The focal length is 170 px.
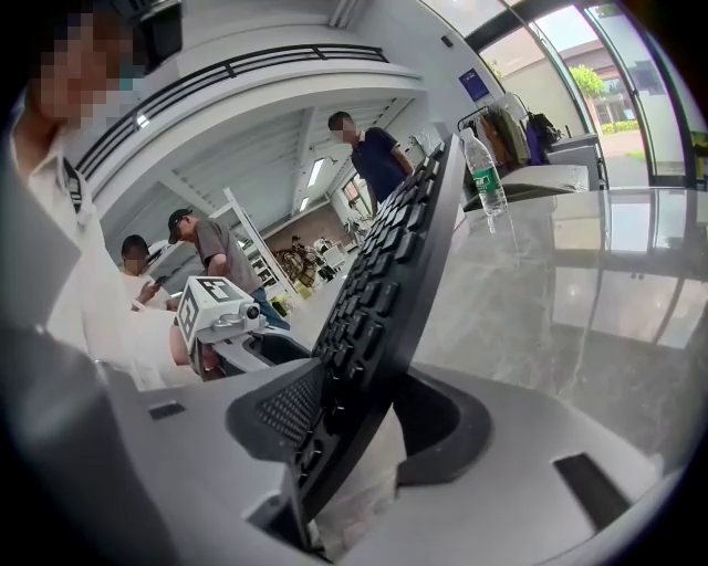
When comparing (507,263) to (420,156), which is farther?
(420,156)

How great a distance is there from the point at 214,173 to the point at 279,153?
1178mm

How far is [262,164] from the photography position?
2442 mm

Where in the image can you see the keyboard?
[387,276]

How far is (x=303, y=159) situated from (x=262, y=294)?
9.758 feet

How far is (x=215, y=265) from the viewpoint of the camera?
0.78 metres

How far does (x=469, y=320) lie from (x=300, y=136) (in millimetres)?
3314

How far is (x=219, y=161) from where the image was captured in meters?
1.70

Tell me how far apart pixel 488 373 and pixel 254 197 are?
4.53 m

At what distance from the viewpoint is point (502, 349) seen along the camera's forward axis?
0.366 feet

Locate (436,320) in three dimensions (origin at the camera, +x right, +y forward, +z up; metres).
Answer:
(0.092, 0.176, -0.049)

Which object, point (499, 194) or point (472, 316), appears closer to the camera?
point (472, 316)

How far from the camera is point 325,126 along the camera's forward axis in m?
2.37

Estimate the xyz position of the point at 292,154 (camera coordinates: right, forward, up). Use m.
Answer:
(-1.218, 2.683, 2.384)

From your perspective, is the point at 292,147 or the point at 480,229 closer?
the point at 480,229

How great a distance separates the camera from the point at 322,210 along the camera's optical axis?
5.08 metres

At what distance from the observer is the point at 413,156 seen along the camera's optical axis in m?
2.57

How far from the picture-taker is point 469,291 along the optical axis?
0.623ft
